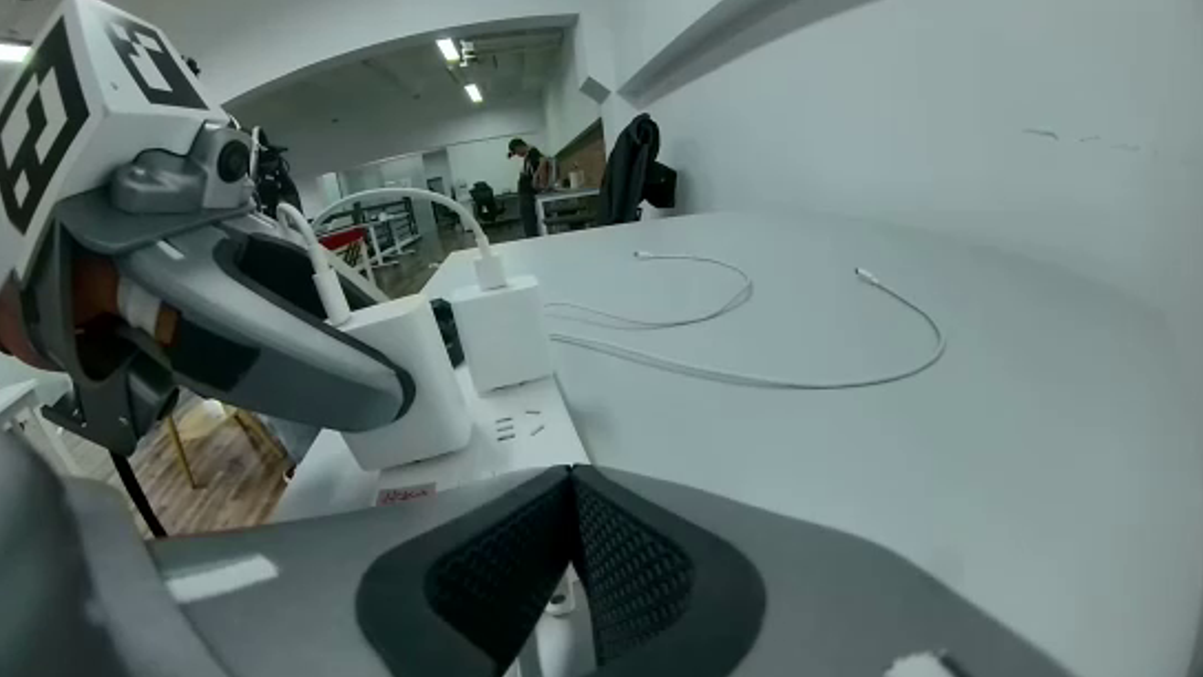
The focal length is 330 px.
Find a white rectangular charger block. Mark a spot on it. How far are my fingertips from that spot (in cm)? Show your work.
Where the fingertips would meet: at (561, 461), depth ≈ 10.7 cm
White rectangular charger block: at (498, 321), depth ≈ 17.2 cm
Forward = object depth - fingertip depth = 17.2 - 10.7 = 6.5 cm
Right of the fingertips ≈ -3.7 cm
Down from the fingertips ≈ -4.4 cm
Total distance = √(forward² + right² + down²) = √(6.5² + (-3.7)² + (-4.4)²) = 8.7 cm
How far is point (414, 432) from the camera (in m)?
0.127
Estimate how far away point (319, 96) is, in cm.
419.1
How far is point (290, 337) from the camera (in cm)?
8.1
